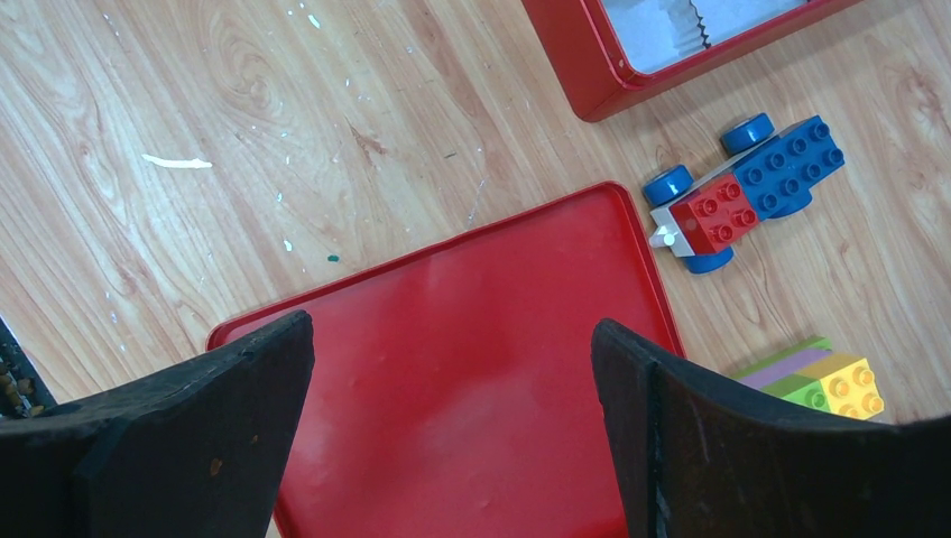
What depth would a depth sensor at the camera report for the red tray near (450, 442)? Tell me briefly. 27.3cm from the camera.
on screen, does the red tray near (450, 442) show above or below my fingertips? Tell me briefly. The red tray near (450, 442) appears below the fingertips in the frame.
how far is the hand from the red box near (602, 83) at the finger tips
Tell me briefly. Looks like 16.9cm.
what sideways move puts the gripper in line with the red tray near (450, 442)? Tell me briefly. 0.6cm to the left.
